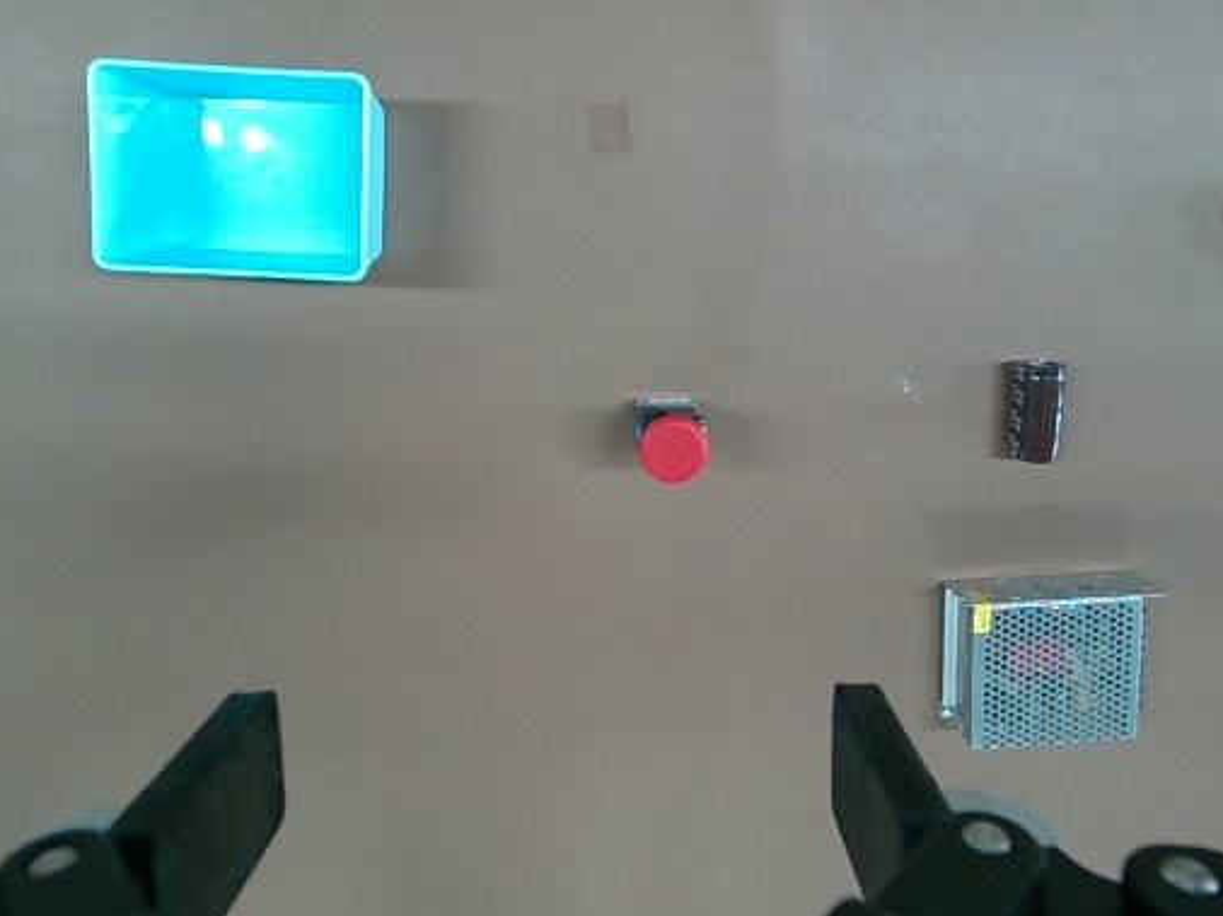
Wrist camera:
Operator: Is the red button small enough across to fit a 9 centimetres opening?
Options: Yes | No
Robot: Yes
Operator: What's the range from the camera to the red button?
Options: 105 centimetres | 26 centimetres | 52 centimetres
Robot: 52 centimetres
